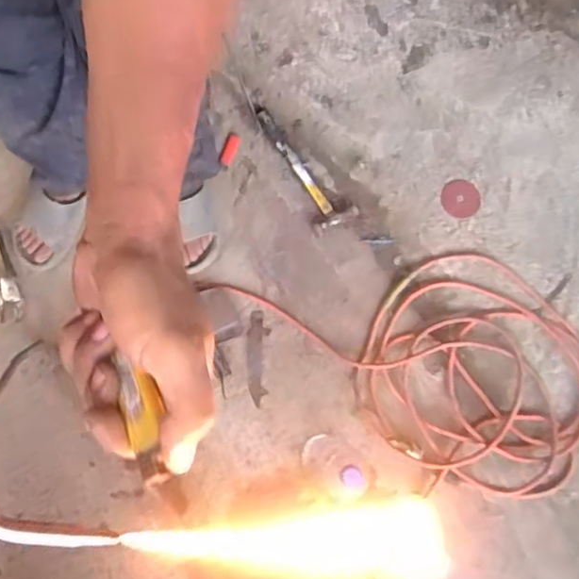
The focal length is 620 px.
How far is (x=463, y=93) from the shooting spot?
126.3 centimetres

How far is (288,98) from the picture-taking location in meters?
1.275

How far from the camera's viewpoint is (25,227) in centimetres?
114.8

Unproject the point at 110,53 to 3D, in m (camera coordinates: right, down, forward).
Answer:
(-0.098, -0.130, 0.315)

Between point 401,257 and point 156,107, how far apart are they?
38.91 inches

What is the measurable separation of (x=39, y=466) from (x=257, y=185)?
66.7 cm

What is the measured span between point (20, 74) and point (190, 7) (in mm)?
560

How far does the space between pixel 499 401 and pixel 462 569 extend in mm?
283

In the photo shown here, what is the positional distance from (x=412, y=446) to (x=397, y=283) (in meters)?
0.289

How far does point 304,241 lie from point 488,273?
35.0 centimetres

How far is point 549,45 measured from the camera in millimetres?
1268

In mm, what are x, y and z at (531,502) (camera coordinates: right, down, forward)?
(402, 346, 1207)

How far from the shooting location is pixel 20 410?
1149mm

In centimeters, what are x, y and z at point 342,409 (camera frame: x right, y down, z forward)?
(8.7, 20.4, 120.6)

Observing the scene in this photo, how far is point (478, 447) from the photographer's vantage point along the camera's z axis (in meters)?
1.200

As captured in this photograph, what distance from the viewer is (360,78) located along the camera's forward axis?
1.268m

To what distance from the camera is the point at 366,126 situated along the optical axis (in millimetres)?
1257

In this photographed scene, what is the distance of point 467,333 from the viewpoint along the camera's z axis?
4.046ft
